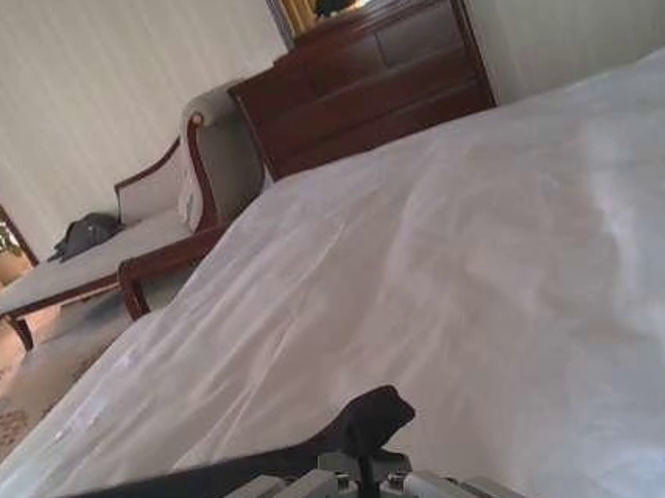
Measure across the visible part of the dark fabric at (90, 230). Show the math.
Physical size ~ 44.9 cm
Endpoints: (55, 248), (116, 218)
Apparent size = sqrt((116 - 55)**2 + (248 - 218)**2) = 68 px
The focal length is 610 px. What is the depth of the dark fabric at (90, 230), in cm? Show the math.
Depth = focal length * physical size / apparent size = 610 * 44.9 / 68 = 402.8 cm
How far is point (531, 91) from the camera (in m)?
3.09
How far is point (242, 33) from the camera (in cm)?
327.1
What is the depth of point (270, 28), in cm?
322.6
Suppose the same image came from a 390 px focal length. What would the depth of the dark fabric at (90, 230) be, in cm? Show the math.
Depth = focal length * physical size / apparent size = 390 * 44.9 / 68 = 257.5 cm
